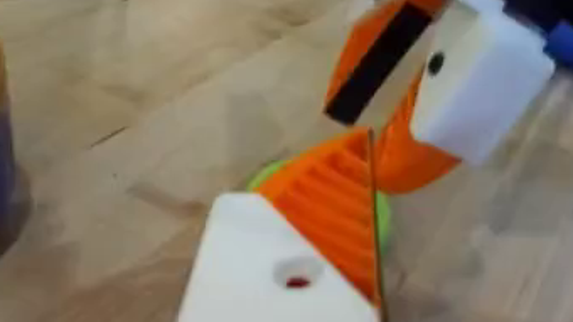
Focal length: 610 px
Prompt: How far away from the viewer does the surface at (526, 71) sit? Round it.
Response: 0.23 m

Prompt: Now determine: the surface at (294, 44) or the surface at (410, 236), which is farther from the camera?
Response: the surface at (294, 44)

Prompt: please estimate depth for the surface at (100, 246)
Round it.
Response: 0.36 m

Prompt: Estimate the depth separation of the surface at (280, 96) relative to the surface at (486, 107). Round it.
Response: 0.25 m

Prompt: Looking at this photo, what's the depth of the surface at (418, 128)? Round it.
Response: 0.25 m

